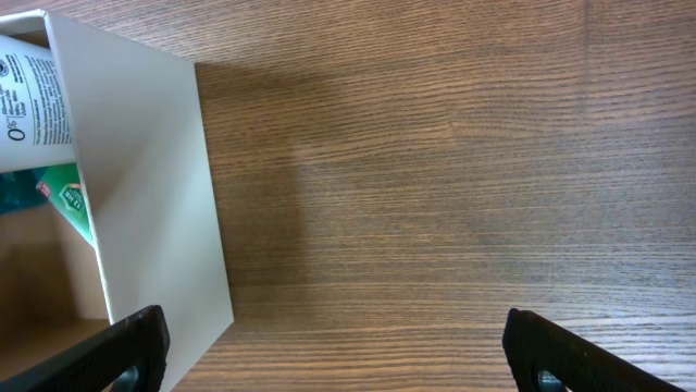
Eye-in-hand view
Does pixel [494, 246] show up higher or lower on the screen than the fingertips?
higher

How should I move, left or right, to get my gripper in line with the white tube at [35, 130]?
left

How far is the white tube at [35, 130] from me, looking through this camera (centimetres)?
14.3

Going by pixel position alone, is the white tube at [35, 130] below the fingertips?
no

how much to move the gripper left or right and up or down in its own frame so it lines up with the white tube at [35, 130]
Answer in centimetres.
left 12.7 / up 3.6

